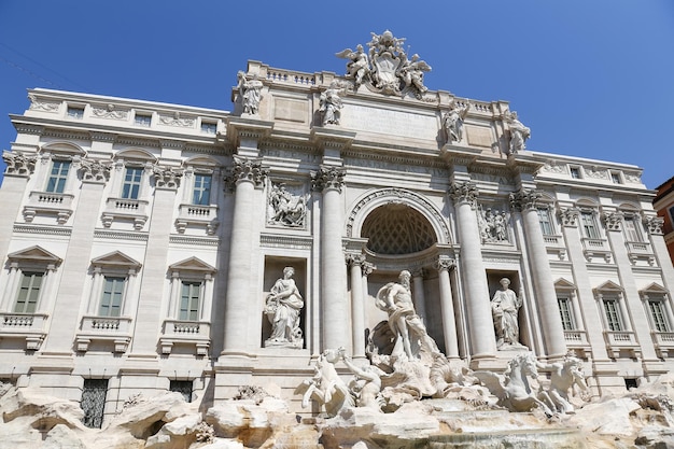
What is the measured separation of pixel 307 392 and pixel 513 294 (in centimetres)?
1191

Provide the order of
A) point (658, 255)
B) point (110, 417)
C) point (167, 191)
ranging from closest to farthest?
point (110, 417), point (167, 191), point (658, 255)

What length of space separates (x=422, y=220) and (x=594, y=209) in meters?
10.6

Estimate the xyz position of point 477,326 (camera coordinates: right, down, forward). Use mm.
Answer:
(5877, 4278, 19359)

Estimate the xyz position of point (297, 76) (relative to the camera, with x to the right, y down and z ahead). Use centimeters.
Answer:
(-192, -722, 2264)

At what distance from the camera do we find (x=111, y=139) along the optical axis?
64.1 ft

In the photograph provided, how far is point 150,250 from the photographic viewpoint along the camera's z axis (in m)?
18.0

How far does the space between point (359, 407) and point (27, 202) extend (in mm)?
14713

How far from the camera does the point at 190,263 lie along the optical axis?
59.7 feet

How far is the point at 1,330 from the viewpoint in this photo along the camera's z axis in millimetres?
15641

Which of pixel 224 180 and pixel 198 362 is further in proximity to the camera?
pixel 224 180

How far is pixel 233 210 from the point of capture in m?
19.4

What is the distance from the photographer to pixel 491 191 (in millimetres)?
22953

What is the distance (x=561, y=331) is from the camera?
20250 mm

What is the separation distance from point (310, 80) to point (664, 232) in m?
24.7

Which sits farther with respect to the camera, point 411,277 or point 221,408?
point 411,277

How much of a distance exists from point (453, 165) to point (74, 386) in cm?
1790

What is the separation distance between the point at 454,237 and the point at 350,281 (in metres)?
5.47

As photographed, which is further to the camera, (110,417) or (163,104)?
(163,104)

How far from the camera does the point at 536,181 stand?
24328 mm

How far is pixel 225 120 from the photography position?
21.3 meters

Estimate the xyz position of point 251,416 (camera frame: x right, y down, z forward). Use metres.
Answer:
(-2.35, 5.27, 12.72)

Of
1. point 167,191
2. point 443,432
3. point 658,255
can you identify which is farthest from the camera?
point 658,255
